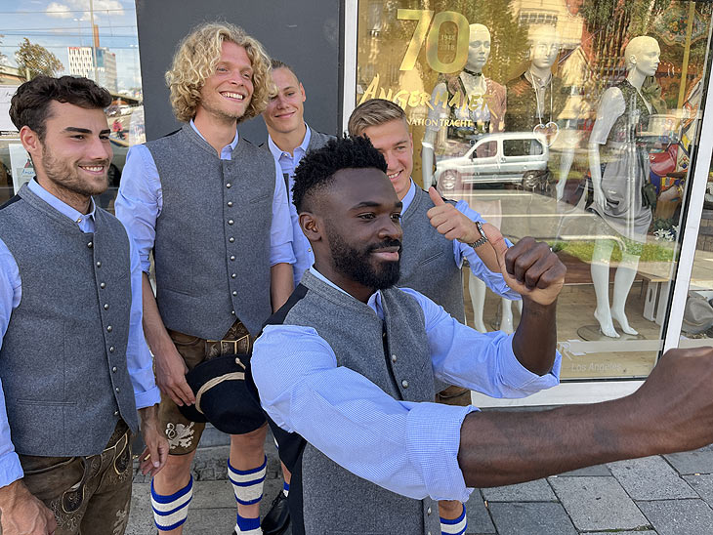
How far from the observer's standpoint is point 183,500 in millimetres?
2342

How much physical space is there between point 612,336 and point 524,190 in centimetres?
137

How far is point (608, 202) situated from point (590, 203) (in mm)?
135

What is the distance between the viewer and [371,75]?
3584mm

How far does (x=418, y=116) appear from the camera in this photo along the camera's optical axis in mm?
3779

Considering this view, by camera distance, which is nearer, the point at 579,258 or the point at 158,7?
the point at 158,7

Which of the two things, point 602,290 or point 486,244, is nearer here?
point 486,244

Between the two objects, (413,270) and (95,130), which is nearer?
(95,130)

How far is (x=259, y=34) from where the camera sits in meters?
3.09

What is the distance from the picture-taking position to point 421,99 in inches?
148

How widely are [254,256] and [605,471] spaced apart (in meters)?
2.41

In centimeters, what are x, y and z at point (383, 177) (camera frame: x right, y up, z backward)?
(6, 22, -129)

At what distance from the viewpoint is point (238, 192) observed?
7.18 ft

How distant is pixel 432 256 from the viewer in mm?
2049

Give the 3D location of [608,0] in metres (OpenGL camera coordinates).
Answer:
(1.76, 1.87, -3.78)

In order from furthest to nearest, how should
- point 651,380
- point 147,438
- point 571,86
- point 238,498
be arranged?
point 571,86
point 238,498
point 147,438
point 651,380

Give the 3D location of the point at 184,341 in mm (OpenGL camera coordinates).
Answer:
(-715, -306, -2244)

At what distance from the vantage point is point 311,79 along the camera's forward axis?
3.20 meters

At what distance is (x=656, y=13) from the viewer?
3.82m

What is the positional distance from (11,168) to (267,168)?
203 centimetres

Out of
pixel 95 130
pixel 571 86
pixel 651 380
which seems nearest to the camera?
pixel 651 380

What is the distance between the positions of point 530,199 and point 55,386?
3458 millimetres

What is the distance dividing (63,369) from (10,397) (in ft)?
0.49
